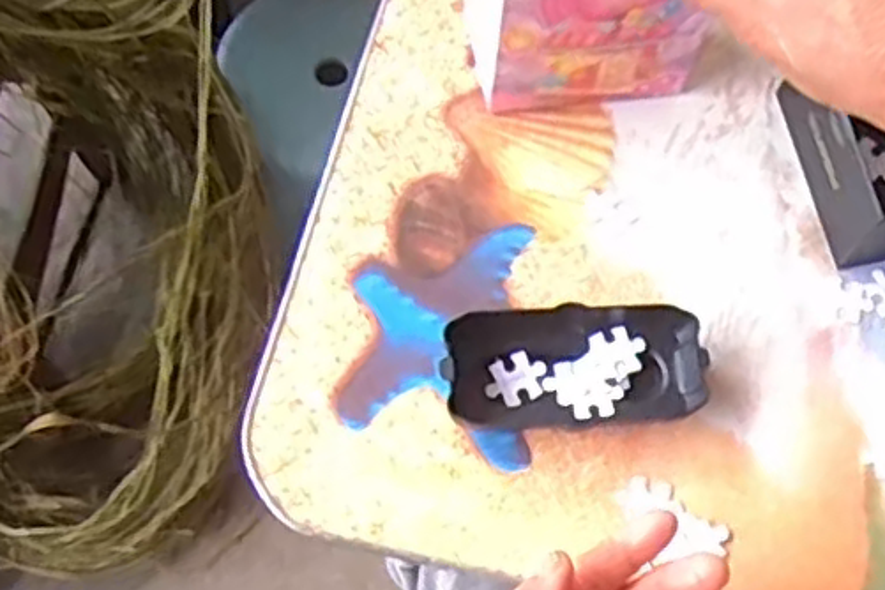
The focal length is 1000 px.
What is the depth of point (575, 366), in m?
0.426
